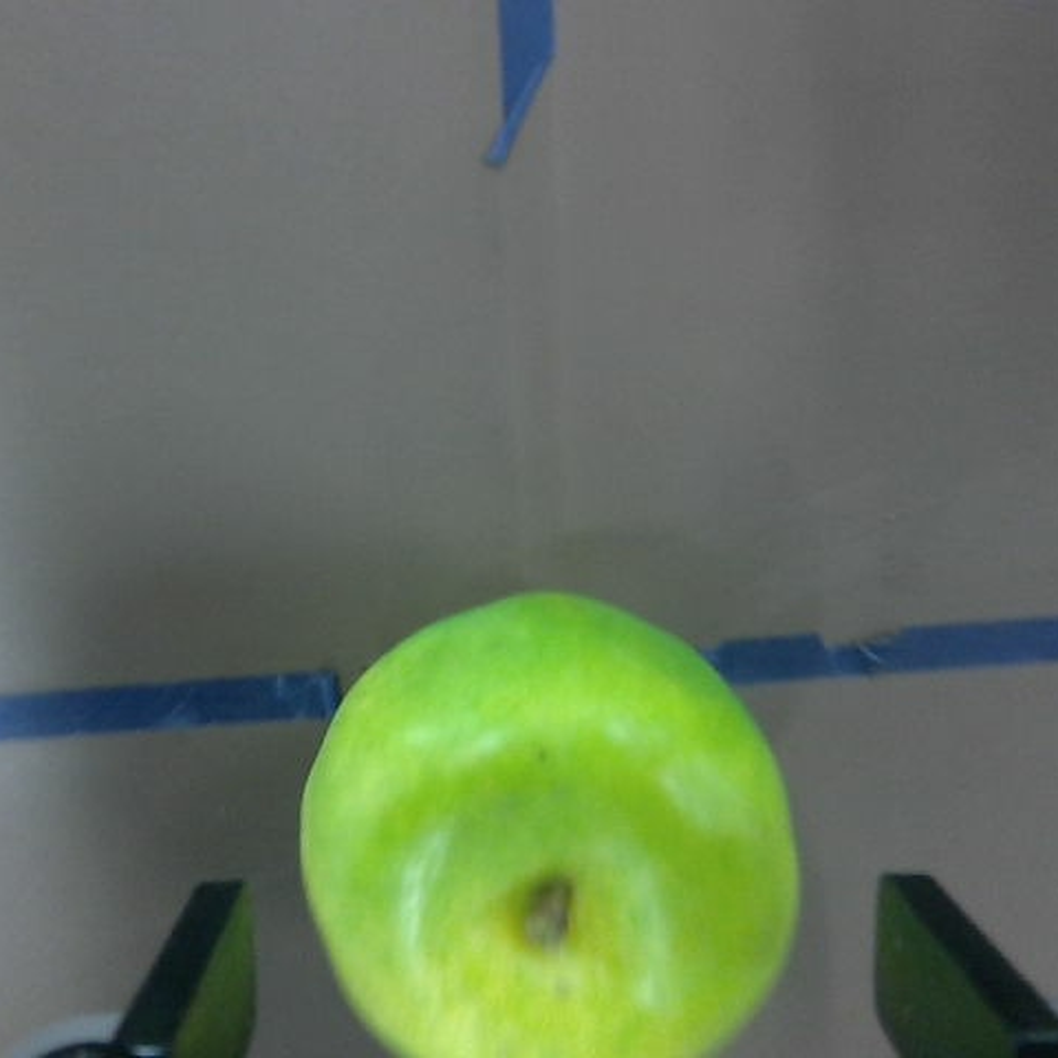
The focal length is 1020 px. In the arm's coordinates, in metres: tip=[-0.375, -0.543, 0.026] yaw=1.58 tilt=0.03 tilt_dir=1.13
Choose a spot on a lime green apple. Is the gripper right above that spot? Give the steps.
Lime green apple: pixel (547, 843)
Spot straight below the gripper: (556, 899)
Gap right in the picture ≈ -0.003 m
Gap up in the picture ≈ 0.016 m
Picture right, in the arm's axes = (cos(yaw), sin(yaw)) = (cos(1.58), sin(1.58)) = (-0.009, 1.000)
Picture up, in the arm's axes = (-sin(yaw), cos(yaw)) = (-1.000, -0.009)
Move = gap right × picture right + gap up × picture up = -0.003 × (-0.009, 1.000) + 0.016 × (-1.000, -0.009) = (-0.016, -0.003) m
Goal = tip + move = (-0.375, -0.543) + (-0.016, -0.003) = (-0.391, -0.546) m
Length of the move = √((-0.016)² + (-0.003)²) = 0.016 m
Lined up (within 0.02 m)? 0.016 < 0.02, so yes
